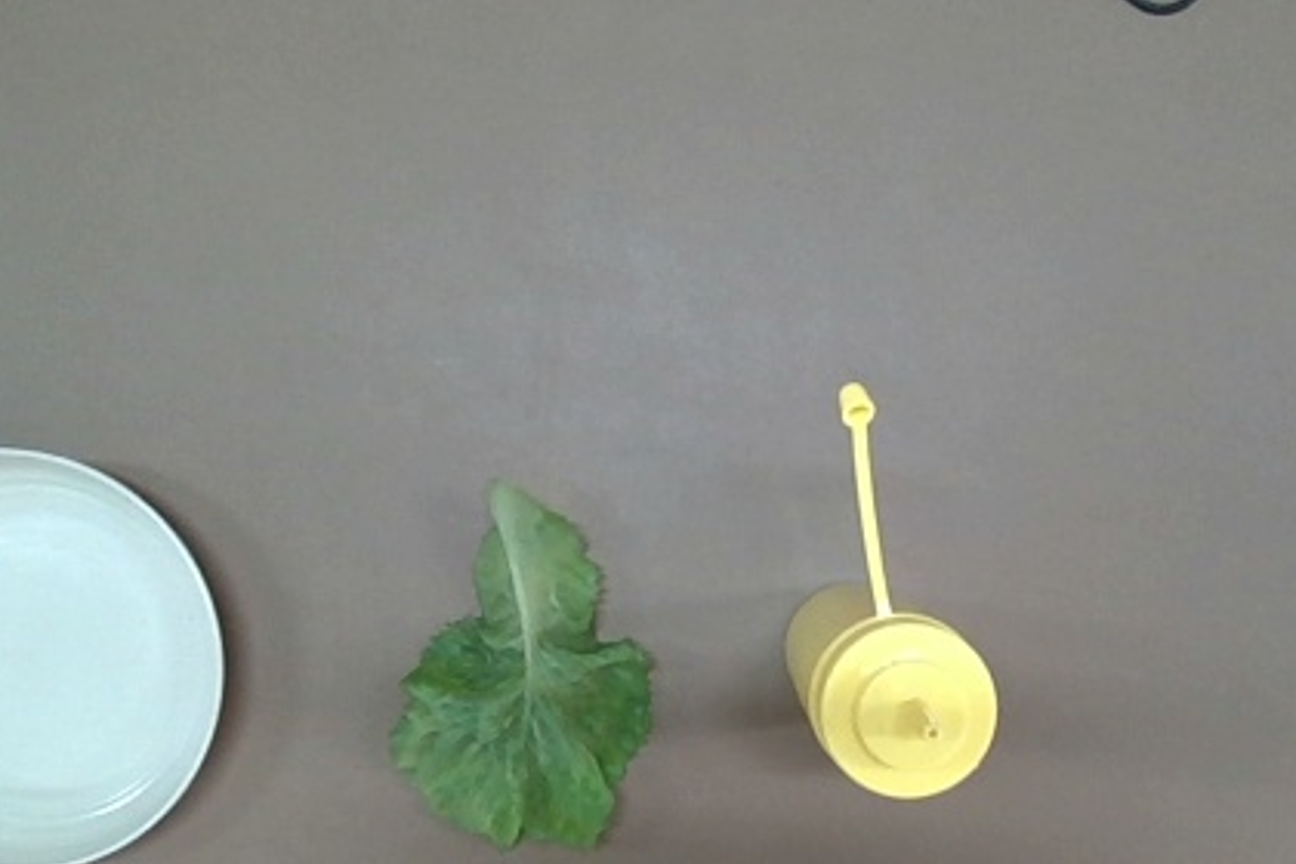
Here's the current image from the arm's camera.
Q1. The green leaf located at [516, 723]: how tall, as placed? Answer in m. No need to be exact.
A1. approx. 0.02 m

